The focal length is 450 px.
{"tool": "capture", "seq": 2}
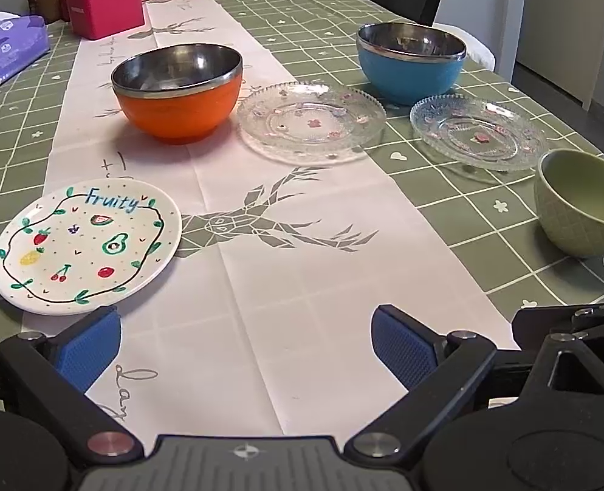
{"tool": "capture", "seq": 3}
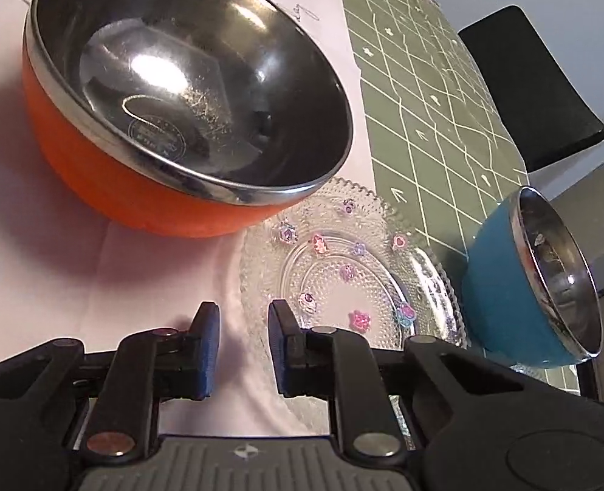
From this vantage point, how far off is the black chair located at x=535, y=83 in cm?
62.5 centimeters.

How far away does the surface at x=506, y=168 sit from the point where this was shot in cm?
49.9 centimeters.

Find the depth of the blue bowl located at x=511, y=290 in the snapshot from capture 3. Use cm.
24.7 centimeters.

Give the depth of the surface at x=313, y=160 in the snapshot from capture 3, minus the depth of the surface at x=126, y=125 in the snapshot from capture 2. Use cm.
-28.0 centimeters.

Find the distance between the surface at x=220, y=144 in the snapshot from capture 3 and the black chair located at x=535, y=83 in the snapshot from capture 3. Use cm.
64.0 centimeters.

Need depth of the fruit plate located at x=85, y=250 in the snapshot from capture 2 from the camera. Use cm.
30.1 centimeters.

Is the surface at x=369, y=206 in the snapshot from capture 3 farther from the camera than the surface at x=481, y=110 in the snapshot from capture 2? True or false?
False.

